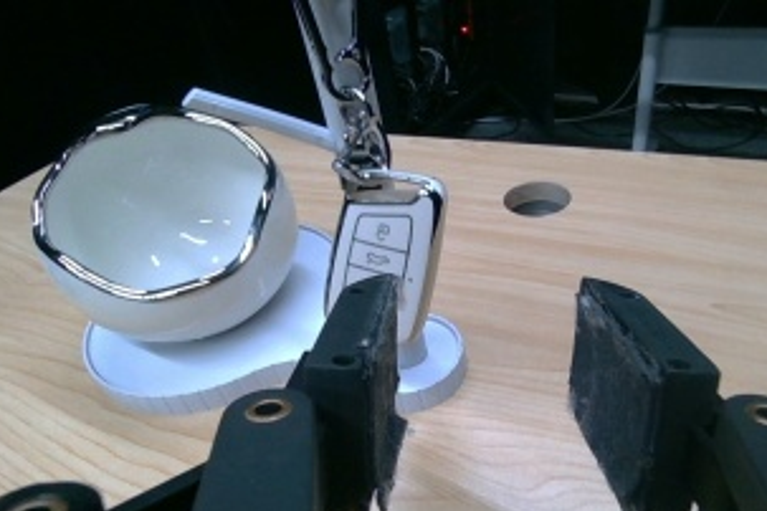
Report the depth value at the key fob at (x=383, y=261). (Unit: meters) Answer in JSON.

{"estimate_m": 0.198}

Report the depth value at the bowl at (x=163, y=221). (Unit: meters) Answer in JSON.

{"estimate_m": 0.340}

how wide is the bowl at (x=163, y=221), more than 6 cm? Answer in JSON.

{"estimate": true}

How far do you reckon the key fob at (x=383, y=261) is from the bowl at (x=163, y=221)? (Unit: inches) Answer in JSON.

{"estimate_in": 8.3}

